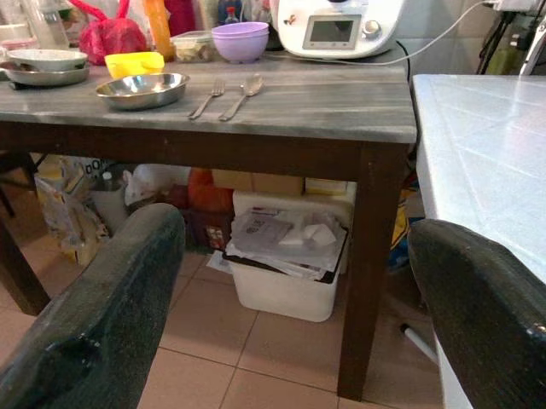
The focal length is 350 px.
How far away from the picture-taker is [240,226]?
40.12 inches

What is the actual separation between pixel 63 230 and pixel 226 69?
2.800ft

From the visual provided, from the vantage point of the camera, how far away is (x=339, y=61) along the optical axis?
77.5cm

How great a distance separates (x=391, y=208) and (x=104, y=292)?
498 mm

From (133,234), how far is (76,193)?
126.8 centimetres

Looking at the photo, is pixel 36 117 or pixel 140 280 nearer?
pixel 140 280

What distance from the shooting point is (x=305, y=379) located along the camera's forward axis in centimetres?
89.2

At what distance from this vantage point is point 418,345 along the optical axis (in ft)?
2.994

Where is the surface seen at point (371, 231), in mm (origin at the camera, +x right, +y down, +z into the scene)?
(151, 45, 550)

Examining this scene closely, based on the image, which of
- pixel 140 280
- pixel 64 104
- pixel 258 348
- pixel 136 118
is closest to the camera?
pixel 140 280

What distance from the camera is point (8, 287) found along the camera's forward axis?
1.043 m

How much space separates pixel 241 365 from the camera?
93.5 centimetres

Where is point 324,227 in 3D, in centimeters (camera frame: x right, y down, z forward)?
(13.2, 6.6, 94.8)

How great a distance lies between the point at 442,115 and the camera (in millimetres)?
478

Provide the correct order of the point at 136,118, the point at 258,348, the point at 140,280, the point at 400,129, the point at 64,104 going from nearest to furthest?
the point at 140,280, the point at 400,129, the point at 136,118, the point at 64,104, the point at 258,348

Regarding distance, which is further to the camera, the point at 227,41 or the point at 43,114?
the point at 227,41

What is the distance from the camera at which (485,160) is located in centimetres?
35.3

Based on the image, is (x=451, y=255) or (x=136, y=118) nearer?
(x=451, y=255)

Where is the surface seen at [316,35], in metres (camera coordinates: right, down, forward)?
(0.089, -0.379, 0.777)

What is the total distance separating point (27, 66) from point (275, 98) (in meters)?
0.542

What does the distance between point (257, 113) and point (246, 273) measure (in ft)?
1.912

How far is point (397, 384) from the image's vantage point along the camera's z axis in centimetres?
86.9

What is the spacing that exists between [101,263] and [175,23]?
1.147 m
